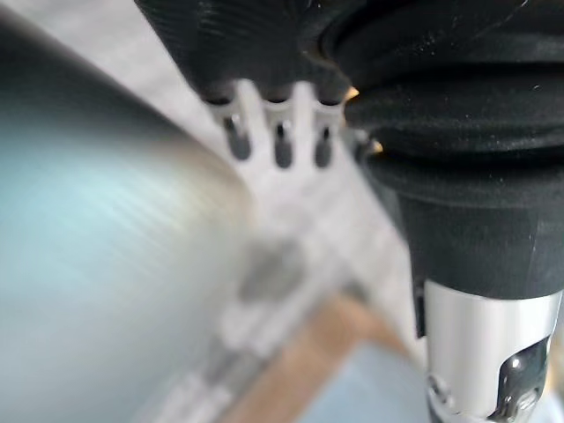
[INFO] the spot at pixel (201, 179) depth: 10.8 cm
[INFO] the spot at pixel (206, 391) depth: 57.6 cm
[INFO] the spot at pixel (125, 128) depth: 9.2 cm
[INFO] the spot at pixel (53, 189) depth: 8.1 cm
